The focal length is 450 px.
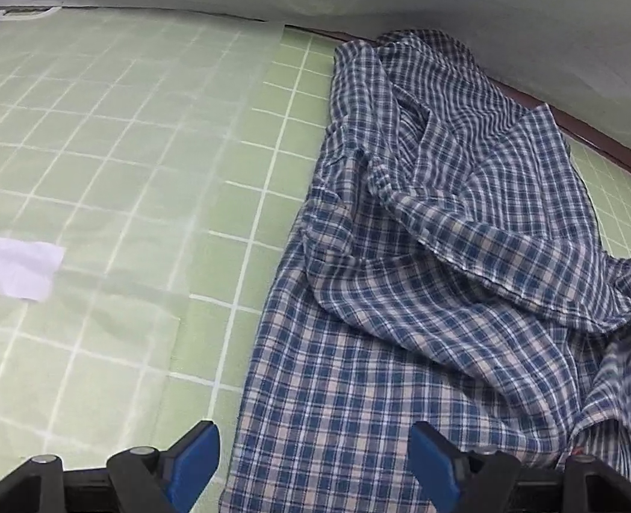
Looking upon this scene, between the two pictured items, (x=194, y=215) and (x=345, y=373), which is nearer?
(x=345, y=373)

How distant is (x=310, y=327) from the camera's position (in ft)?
0.76

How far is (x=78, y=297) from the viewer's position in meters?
0.22

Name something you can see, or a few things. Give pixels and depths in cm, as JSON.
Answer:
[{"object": "green grid mat", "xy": [73, 140], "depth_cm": 29.1}]

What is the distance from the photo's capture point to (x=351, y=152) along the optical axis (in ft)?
0.95

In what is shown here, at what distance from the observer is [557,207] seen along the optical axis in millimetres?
304

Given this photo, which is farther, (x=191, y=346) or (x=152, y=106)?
(x=152, y=106)

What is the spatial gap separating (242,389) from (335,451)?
0.181ft

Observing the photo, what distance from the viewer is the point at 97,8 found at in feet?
1.41

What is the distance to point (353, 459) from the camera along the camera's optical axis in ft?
0.63

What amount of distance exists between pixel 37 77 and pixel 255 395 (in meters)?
0.35

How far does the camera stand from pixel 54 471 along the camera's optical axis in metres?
0.08

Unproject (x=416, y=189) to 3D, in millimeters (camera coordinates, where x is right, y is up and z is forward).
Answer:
(69, 48, 306)

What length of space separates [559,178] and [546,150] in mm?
30

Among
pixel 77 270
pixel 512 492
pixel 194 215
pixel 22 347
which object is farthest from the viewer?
pixel 194 215

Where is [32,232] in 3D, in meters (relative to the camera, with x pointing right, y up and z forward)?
(-0.172, 0.021, 0.236)

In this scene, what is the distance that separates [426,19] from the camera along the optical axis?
0.45 meters

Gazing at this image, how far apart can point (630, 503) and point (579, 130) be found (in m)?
0.60
